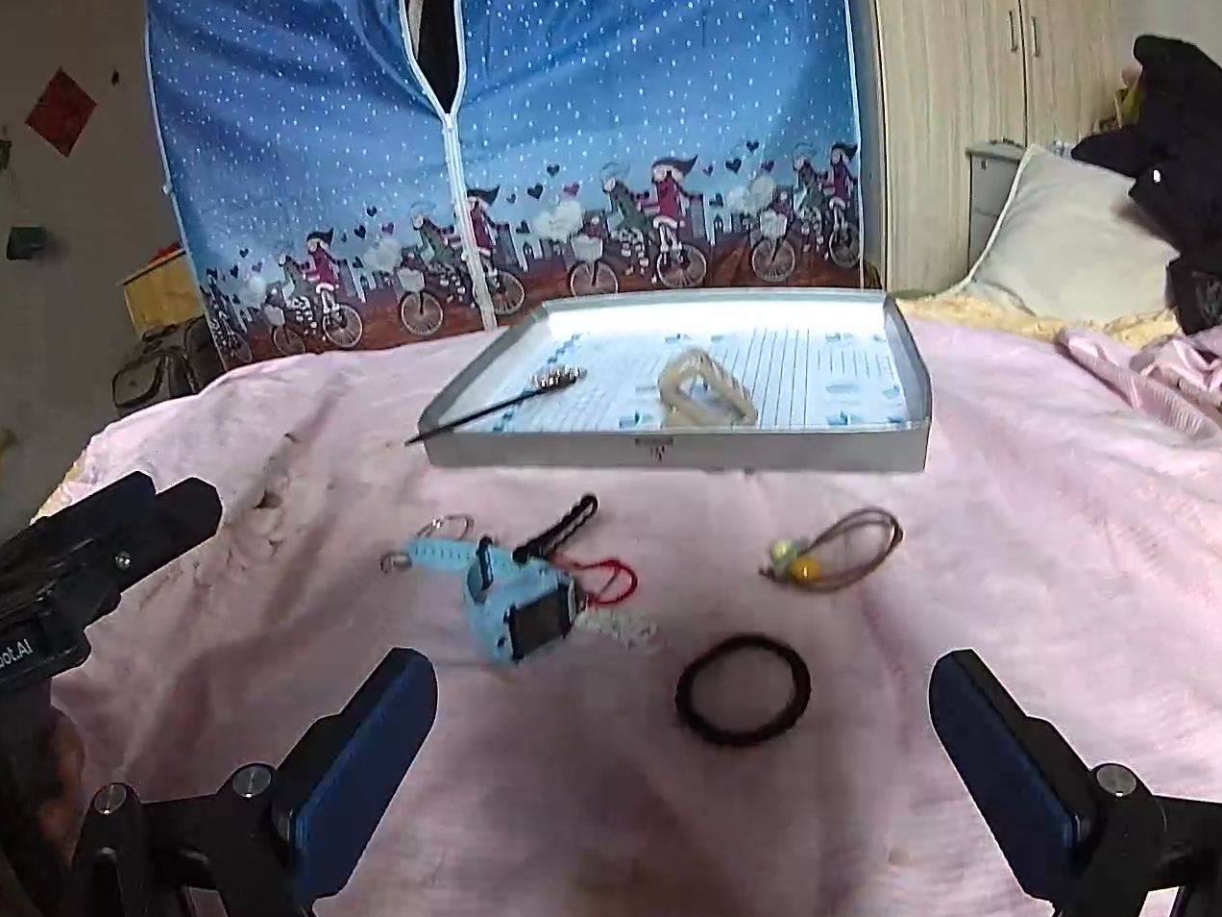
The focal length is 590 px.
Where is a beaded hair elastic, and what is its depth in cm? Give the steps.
Location: (837, 553)
Opposite edges: (773, 581), (901, 527)
Span in pixels = √((901 - 773)² + (581 - 527)²) = 139 px
True span ≈ 7.0 cm
Distance = focal length × true span / span in pixels = 590 × 7.0 / 139 = 29.7 cm
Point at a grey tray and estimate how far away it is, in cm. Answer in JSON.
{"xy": [683, 453], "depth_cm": 35.8}
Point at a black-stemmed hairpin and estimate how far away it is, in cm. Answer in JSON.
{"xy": [501, 410], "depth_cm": 46.6}
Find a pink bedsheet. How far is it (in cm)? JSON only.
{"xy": [1079, 587], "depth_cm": 22.2}
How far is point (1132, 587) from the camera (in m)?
0.21
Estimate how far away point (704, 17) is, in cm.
81.3
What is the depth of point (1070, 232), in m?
0.62
